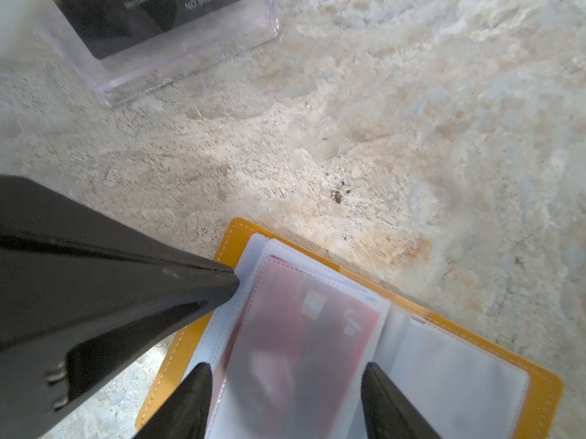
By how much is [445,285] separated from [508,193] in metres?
0.053

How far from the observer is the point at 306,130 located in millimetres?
134

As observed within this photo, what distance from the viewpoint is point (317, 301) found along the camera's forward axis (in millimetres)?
108

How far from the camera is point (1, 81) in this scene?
144 mm

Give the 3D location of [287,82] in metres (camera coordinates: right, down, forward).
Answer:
(-0.004, -0.069, 0.139)

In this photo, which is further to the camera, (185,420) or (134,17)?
(134,17)

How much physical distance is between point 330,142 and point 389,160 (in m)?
0.031

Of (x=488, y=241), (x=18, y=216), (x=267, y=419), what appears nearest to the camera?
(x=18, y=216)

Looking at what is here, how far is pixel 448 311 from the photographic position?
0.117m

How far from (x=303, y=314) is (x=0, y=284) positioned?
0.303 feet

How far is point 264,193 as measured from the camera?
0.129 meters

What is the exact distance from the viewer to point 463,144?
13.1 centimetres

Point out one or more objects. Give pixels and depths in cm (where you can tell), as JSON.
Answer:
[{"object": "clear box", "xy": [209, 56]}, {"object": "red card", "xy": [285, 303], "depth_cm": 10.9}]

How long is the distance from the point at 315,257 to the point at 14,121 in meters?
0.187

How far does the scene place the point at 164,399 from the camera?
0.110 metres

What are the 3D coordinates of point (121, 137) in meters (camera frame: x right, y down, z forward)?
(-0.096, -0.042, 0.136)

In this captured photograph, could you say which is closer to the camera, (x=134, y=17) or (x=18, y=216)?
(x=18, y=216)

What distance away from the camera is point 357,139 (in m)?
0.133
